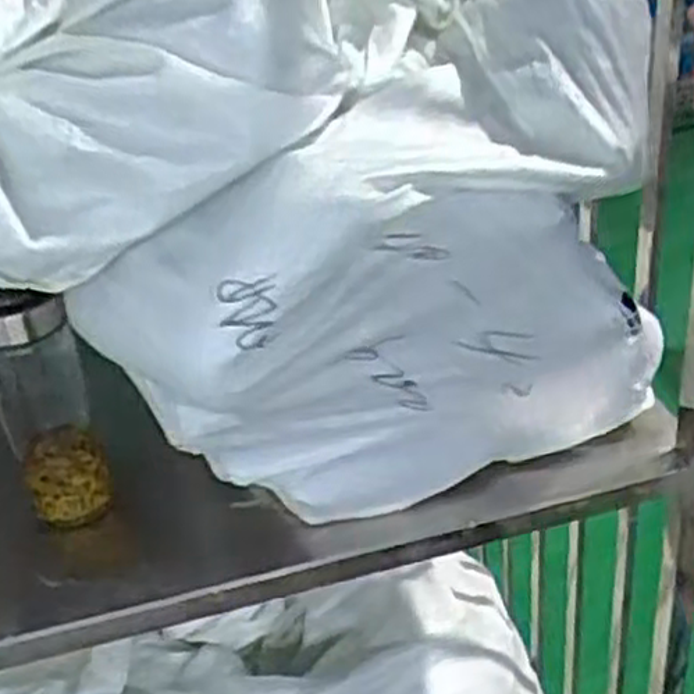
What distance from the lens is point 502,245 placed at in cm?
66.1

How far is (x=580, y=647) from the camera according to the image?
1.314m

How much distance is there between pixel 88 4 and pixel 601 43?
1.082ft

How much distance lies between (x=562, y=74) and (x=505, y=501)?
31.2cm

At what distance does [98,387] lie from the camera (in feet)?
2.512

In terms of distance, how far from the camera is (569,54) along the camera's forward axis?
66.6 centimetres

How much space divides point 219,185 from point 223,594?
30.2 cm

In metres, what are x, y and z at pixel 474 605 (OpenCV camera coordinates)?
(0.162, 0.327, 1.229)

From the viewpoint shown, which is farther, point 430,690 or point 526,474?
point 430,690

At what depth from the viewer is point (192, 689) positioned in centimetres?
116.9

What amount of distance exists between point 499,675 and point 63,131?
2.704 feet

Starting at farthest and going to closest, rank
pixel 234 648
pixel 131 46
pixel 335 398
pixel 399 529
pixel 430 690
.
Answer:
pixel 234 648 > pixel 430 690 > pixel 399 529 > pixel 335 398 > pixel 131 46

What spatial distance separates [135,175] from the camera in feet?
1.917

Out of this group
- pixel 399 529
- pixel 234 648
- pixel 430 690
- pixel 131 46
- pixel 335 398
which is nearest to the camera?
pixel 131 46

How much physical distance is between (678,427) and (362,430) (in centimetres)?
27.1

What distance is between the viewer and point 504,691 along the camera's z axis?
1127mm

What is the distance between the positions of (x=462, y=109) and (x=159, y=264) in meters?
0.235

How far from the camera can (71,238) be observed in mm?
584

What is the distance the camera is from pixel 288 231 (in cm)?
59.8

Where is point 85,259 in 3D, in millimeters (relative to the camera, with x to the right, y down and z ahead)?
(-159, -52, 617)

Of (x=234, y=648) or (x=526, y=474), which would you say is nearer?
(x=526, y=474)

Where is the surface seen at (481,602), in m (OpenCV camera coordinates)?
(0.173, 0.328, 1.245)

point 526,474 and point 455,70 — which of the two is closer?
point 455,70
